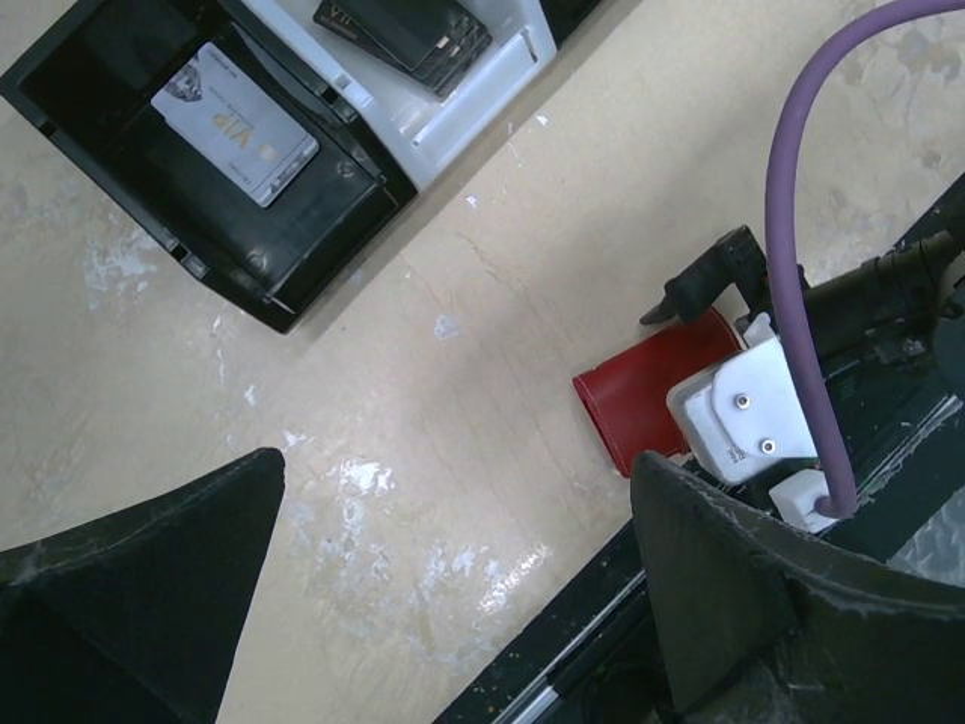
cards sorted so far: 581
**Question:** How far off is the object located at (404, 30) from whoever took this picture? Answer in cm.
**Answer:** 36.5 cm

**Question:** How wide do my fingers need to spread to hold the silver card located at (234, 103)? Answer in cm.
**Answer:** 5.5 cm

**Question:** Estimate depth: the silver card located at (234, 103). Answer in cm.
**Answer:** 36.5 cm

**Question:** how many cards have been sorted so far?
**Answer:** 581 cards

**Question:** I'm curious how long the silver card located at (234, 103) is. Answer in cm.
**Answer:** 9.7 cm

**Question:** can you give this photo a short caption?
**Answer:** robot gripper above a worn table with a card tray

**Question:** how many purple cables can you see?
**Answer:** just one

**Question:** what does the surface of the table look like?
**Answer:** it's beige and worn, with pale scuffed patches and little flecks scattered over it.

